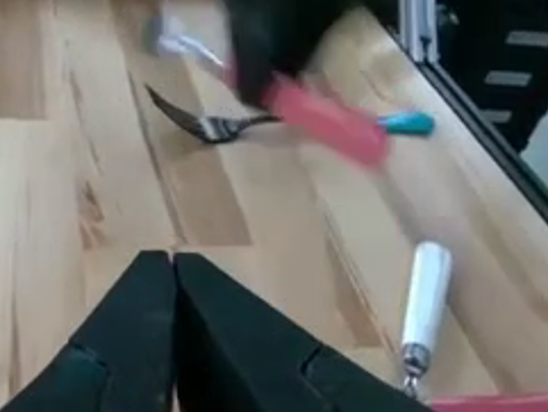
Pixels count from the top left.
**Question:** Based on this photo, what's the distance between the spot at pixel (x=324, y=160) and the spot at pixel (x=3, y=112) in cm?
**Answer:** 19.2 centimetres.

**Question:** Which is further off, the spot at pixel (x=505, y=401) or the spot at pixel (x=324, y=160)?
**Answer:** The spot at pixel (x=324, y=160).

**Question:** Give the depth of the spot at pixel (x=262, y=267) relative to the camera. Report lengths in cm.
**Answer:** 37.2 centimetres.

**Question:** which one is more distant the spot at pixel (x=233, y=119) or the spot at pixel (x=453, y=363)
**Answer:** The spot at pixel (x=233, y=119).

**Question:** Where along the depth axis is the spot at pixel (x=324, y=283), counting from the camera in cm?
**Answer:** 37.4 centimetres.

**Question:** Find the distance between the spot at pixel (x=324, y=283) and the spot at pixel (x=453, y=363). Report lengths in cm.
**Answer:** 6.6 centimetres.

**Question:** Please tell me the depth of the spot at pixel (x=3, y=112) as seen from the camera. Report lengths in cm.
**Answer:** 40.8 centimetres.

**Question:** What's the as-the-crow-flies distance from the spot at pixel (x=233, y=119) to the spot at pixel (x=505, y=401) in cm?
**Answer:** 21.5 centimetres.

